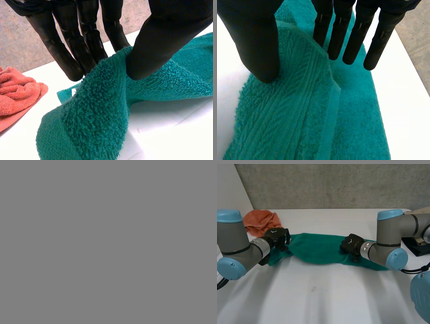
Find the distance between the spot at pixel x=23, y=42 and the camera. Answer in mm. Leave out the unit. 522
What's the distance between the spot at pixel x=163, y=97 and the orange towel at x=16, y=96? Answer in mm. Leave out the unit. 294
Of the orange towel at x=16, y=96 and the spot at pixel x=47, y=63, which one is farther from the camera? spot at pixel x=47, y=63
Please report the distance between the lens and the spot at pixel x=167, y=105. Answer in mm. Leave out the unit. 194
